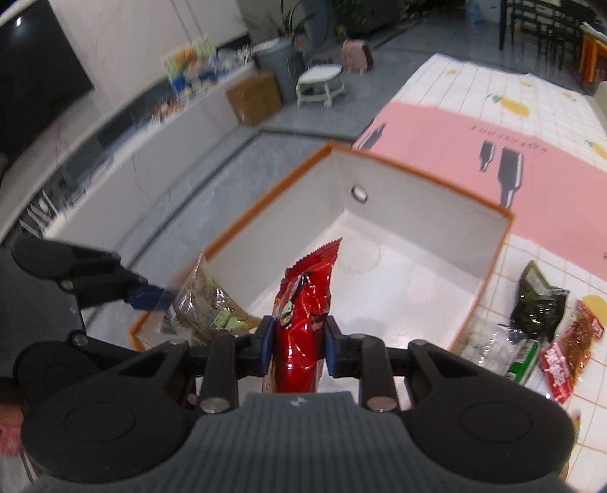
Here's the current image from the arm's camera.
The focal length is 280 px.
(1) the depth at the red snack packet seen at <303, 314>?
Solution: I'd estimate 13.1 centimetres.
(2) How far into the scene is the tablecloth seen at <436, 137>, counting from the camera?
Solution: Close to 45.1 centimetres.
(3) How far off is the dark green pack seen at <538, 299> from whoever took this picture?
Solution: Somewhere near 22.3 centimetres.
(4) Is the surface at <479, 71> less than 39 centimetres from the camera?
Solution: no
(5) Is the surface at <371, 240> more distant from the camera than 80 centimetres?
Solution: no
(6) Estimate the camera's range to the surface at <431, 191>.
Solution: I'd estimate 24.8 centimetres.
